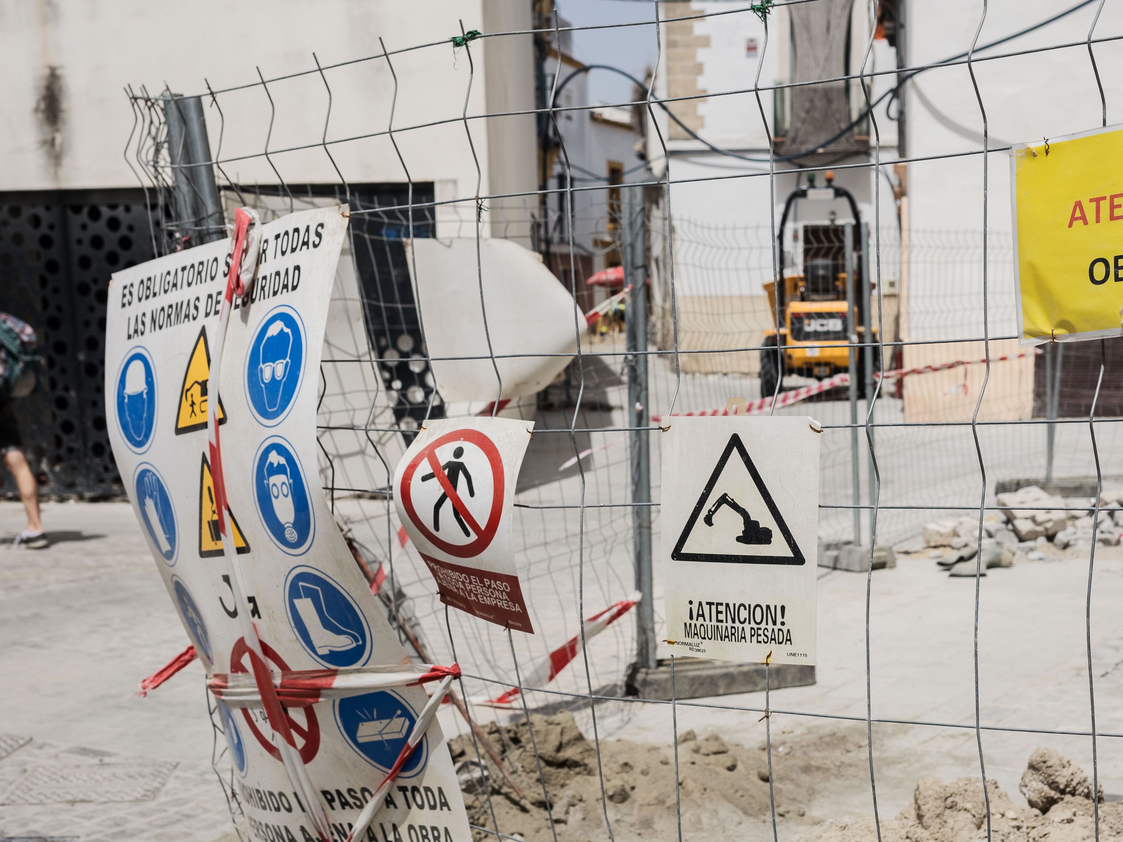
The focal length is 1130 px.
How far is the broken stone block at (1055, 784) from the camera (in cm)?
314.8
